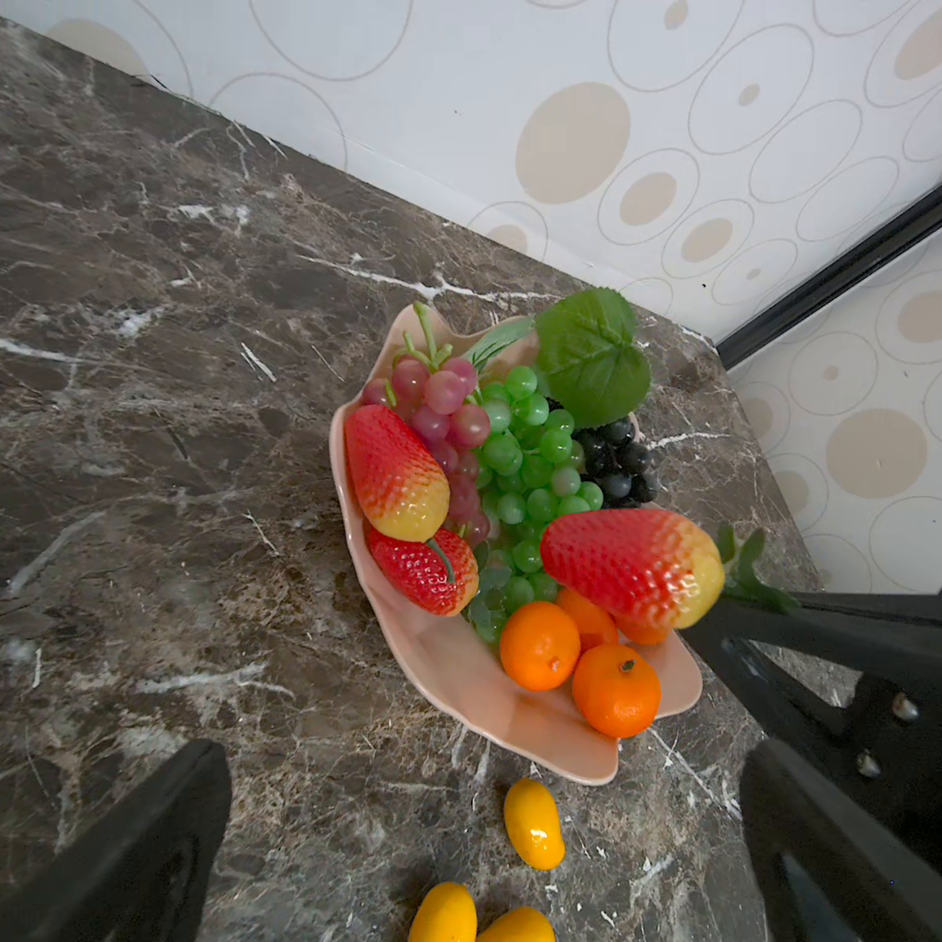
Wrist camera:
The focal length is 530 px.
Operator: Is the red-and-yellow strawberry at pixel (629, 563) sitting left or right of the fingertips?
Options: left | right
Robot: right
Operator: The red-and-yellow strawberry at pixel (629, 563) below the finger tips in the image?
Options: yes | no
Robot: no
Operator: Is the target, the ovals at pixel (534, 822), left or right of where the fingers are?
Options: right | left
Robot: right
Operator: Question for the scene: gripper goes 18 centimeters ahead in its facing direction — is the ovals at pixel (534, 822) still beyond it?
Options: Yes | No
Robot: No
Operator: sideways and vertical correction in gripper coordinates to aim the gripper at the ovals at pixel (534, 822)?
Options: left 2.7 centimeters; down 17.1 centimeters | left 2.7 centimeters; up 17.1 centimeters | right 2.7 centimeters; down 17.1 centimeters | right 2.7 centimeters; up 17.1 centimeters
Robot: right 2.7 centimeters; down 17.1 centimeters
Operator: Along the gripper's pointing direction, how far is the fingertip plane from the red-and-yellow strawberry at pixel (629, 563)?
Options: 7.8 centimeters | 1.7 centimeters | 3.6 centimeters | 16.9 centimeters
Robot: 7.8 centimeters
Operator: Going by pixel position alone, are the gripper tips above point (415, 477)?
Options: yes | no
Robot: no
